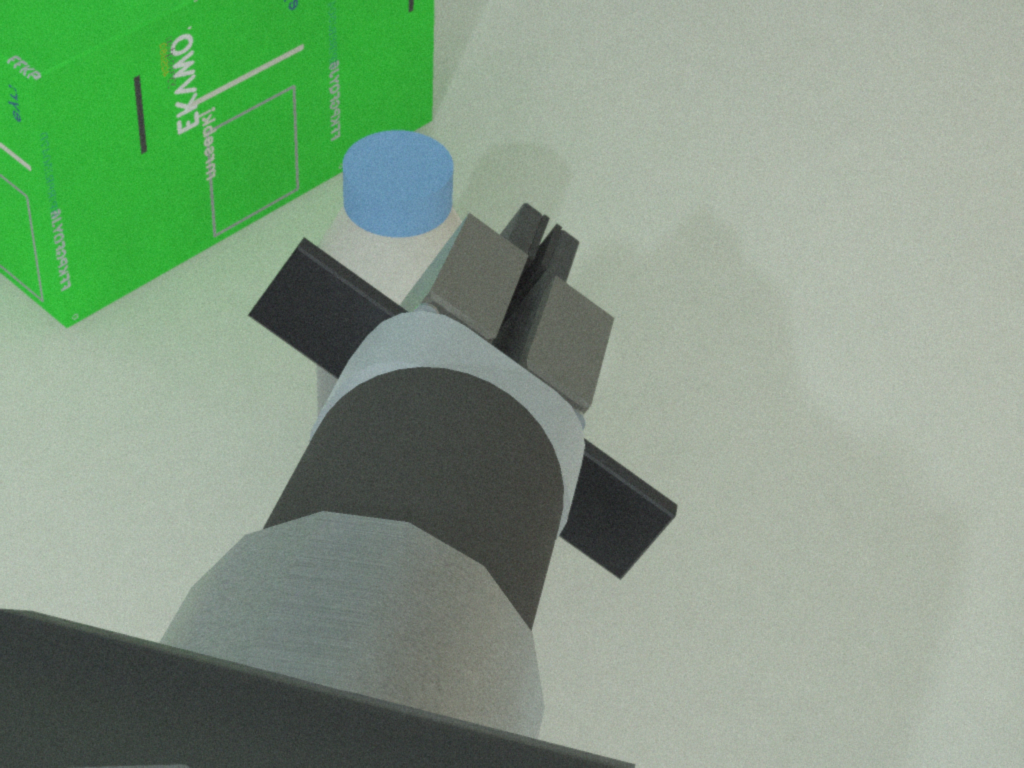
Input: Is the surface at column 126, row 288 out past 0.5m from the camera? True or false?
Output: True
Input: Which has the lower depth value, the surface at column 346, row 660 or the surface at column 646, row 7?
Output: The surface at column 346, row 660
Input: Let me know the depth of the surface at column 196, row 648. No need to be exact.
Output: 0.28m
